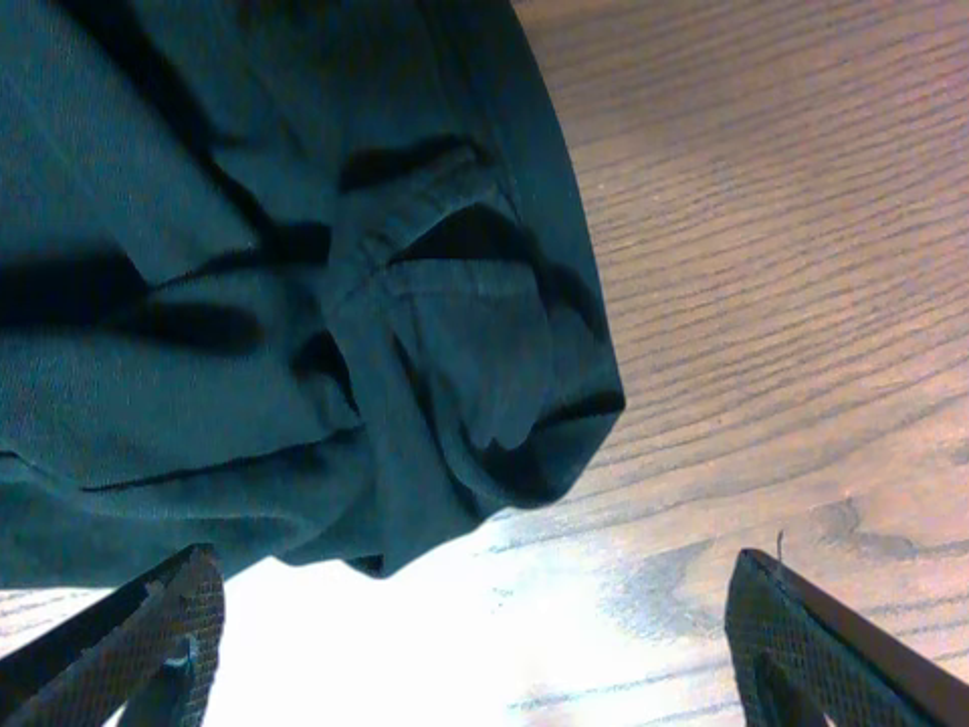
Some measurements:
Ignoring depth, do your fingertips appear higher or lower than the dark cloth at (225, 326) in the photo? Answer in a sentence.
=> The fingertips are lower in the photo.
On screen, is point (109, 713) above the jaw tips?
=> Nope.
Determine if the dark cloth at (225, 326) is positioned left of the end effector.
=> yep
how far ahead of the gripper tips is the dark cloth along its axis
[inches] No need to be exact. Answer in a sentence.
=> I'd say 3 in.
